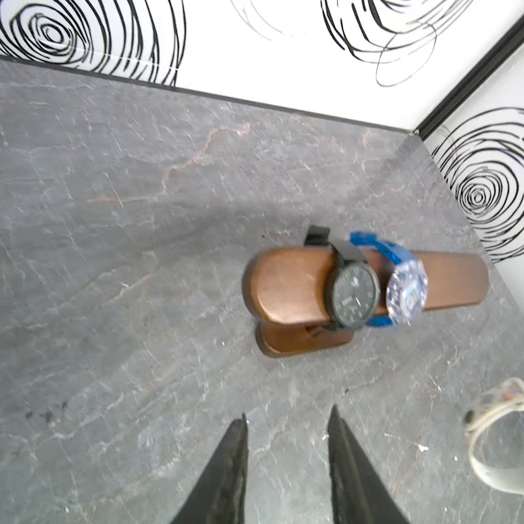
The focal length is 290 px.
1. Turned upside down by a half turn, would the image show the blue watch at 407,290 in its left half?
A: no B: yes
B
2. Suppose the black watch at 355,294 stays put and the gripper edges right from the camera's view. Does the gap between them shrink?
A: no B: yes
B
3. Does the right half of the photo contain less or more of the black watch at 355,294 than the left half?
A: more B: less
A
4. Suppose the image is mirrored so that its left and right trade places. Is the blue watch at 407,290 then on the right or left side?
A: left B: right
A
